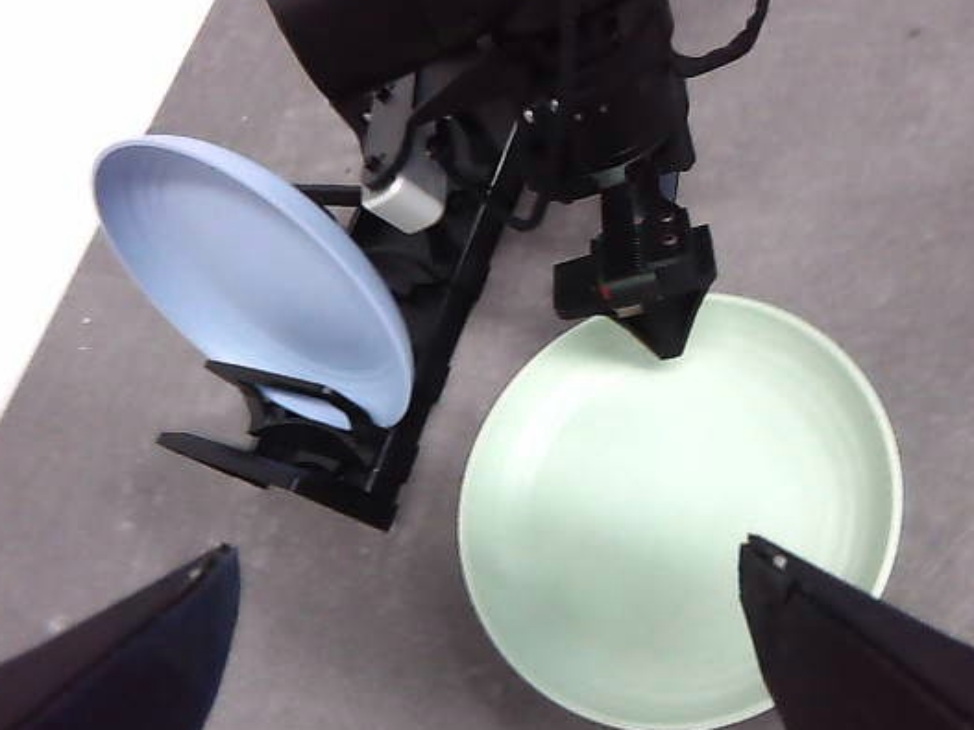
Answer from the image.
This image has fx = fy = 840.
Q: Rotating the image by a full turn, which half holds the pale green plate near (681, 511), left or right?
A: right
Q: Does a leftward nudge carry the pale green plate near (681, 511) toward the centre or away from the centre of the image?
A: toward the centre
